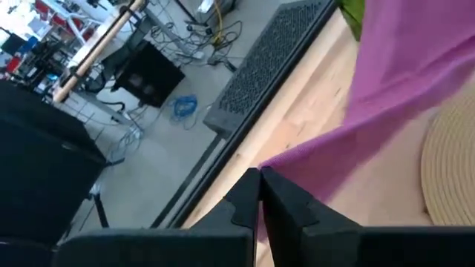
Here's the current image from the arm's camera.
To hide the black box @ column 151, row 74, which half of the photo should you cover, the right or left?
Left.
If I add a logo on one half, which half keeps it off the black box @ column 151, row 74, left or right?
Right.
